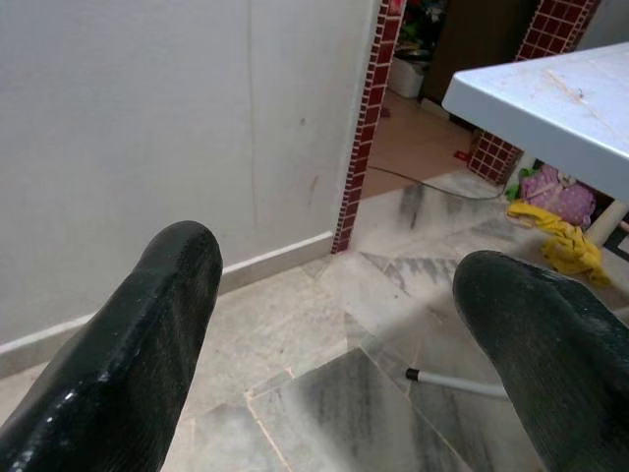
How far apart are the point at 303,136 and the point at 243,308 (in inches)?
19.05

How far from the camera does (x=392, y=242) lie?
4.496ft

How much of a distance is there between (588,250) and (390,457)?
1076mm

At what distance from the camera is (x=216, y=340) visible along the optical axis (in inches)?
39.61

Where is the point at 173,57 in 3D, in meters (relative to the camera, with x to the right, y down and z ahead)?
(-0.259, -0.316, 0.710)

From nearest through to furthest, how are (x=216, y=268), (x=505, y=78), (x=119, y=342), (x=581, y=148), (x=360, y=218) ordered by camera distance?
(x=119, y=342) → (x=216, y=268) → (x=581, y=148) → (x=505, y=78) → (x=360, y=218)

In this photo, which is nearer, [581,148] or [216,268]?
[216,268]

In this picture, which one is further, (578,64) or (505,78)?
(578,64)

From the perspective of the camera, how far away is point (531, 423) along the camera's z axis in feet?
0.250

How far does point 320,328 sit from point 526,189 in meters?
1.101

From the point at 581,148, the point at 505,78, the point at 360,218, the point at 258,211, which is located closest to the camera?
the point at 581,148

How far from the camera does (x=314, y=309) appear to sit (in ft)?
3.674

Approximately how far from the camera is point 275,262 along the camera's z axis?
116.0 cm

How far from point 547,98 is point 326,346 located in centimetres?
75.9

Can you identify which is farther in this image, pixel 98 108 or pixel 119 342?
pixel 98 108

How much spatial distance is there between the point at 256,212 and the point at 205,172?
0.191m

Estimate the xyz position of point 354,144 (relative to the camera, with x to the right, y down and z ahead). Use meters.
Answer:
(0.093, -0.241, 1.058)

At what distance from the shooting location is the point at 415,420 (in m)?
0.927

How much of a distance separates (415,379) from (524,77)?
2.376 ft

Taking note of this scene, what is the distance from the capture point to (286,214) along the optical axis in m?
1.095

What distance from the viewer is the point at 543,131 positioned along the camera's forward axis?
0.446 metres

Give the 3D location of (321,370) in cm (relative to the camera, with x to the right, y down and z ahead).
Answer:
(0.7, 33.2, 98.6)

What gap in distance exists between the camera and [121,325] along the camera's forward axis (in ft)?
0.201
